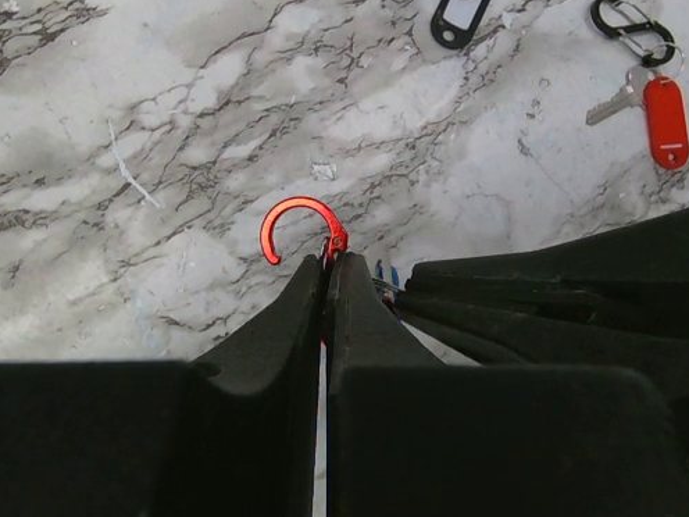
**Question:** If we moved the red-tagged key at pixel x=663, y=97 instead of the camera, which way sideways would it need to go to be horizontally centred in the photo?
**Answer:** left

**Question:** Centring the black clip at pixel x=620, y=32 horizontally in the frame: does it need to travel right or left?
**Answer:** left

